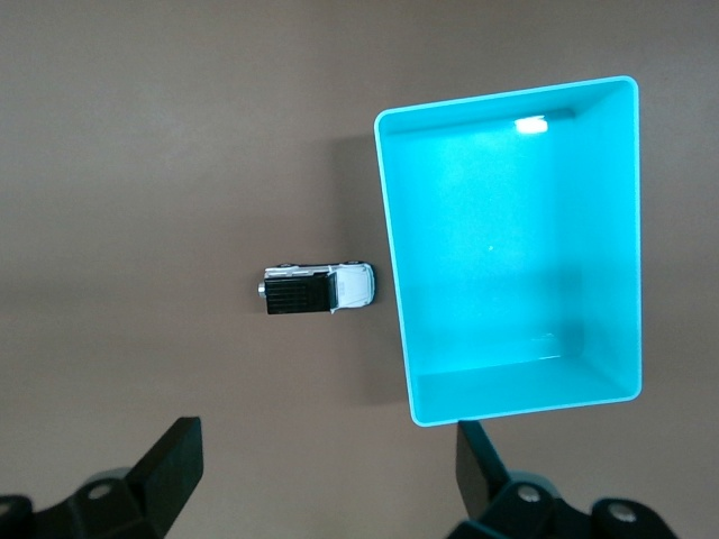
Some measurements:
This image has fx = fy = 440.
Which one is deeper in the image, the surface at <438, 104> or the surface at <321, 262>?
the surface at <321, 262>
